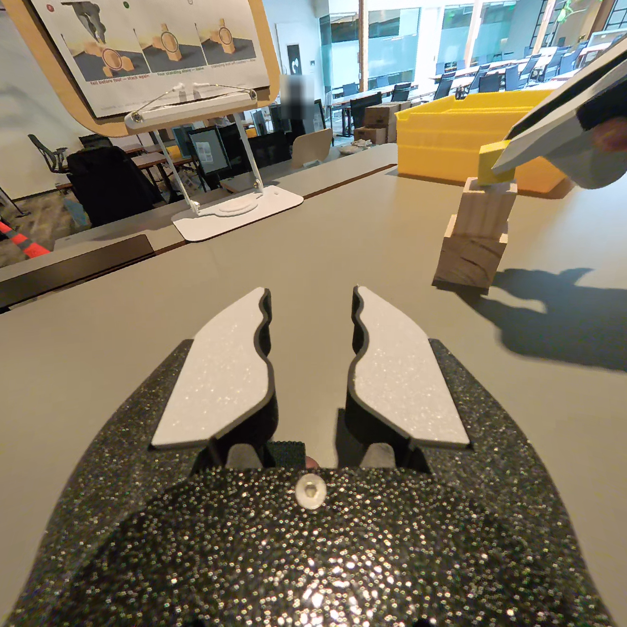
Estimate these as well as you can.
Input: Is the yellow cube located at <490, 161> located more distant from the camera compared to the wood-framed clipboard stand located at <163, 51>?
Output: no
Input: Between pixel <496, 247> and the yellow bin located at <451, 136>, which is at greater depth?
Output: yellow bin located at <451, 136>
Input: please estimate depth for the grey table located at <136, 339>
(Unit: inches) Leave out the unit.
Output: 11
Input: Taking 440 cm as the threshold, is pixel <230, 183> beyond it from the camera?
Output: no
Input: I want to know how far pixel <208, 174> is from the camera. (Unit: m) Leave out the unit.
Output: 2.14
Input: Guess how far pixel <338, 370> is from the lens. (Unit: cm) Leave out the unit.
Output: 21
